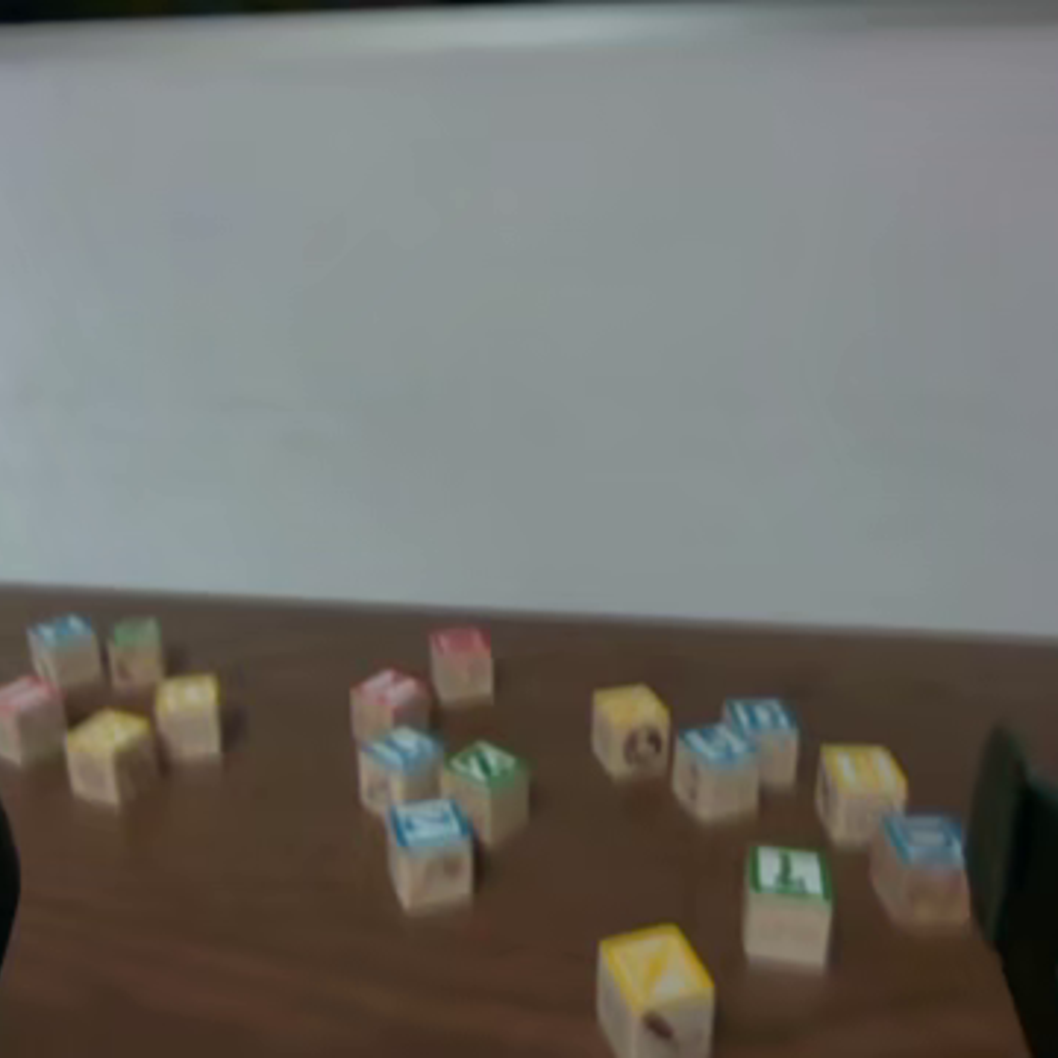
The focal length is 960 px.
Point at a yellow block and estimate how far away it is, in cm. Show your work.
Position in the image: (650, 959)
Endpoints: (615, 978), (695, 957)
Apparent size = √((695 − 615)² + (978 − 957)²) = 83 px
Actual size ≈ 2.8 cm
Depth = focal length × actual size / apparent size = 960 × 2.8 / 83 = 32.4 cm
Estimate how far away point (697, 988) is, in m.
0.310
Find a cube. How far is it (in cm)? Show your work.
Position in the image: (427, 827)
Endpoints: (430, 800), (430, 909)
Apparent size = 909 − 800 = 109 px
Actual size ≈ 4.2 cm
Depth = focal length × actual size / apparent size = 960 × 4.2 / 109 = 37.0 cm
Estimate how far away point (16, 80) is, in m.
0.583
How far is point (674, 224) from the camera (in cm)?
55.7
